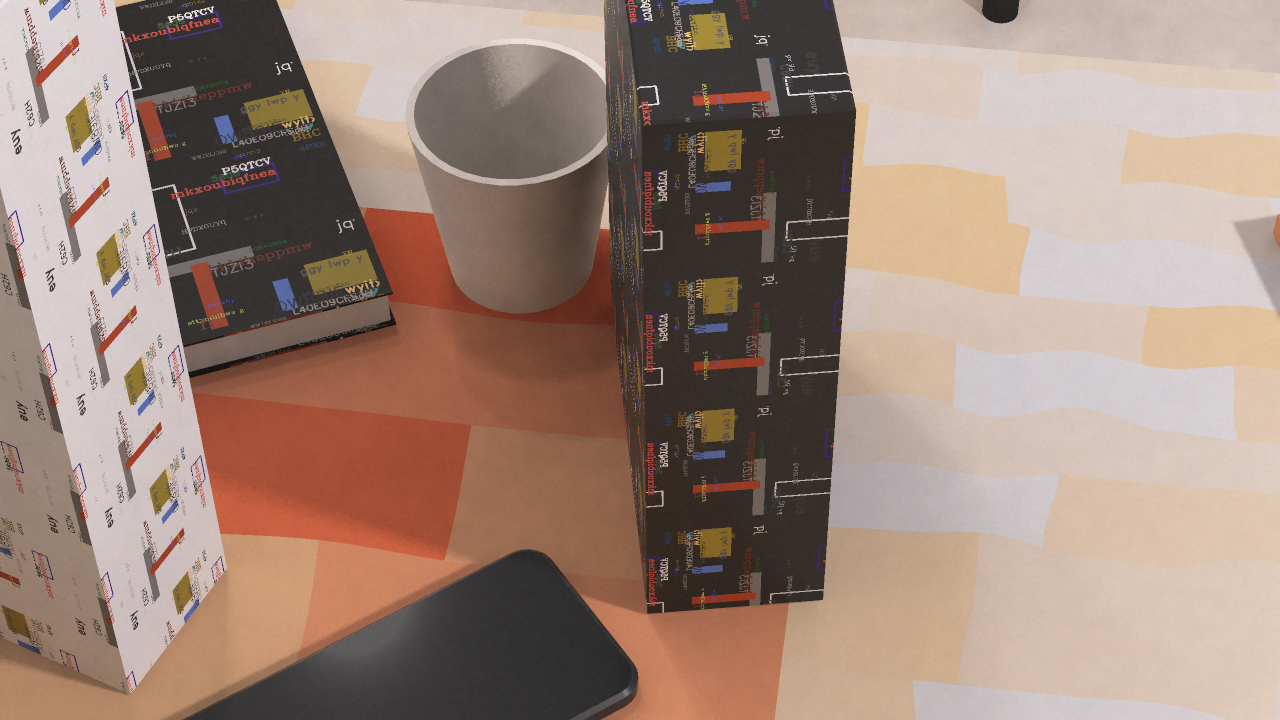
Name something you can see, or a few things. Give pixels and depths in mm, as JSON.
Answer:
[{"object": "cup", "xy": [514, 136], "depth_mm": 998}]

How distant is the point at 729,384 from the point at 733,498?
0.178ft

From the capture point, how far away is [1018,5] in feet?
6.96

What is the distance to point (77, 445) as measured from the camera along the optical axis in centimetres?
79.0

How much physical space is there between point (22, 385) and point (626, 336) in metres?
0.21

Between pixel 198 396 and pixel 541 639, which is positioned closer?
pixel 541 639

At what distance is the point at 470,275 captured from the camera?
3.209ft

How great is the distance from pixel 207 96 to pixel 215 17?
4.6 cm

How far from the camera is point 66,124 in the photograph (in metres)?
0.73

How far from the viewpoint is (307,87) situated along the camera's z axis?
41.15 inches

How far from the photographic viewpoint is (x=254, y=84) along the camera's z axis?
3.434 ft

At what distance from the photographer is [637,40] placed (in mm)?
755

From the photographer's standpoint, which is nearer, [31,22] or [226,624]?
[31,22]

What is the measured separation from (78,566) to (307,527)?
10.8 centimetres

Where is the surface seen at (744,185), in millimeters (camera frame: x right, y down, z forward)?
(29, -48, 754)

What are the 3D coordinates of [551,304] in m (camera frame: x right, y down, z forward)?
(-0.032, -0.020, 0.988)

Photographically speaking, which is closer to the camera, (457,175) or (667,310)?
(667,310)

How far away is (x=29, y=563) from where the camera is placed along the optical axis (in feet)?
2.78
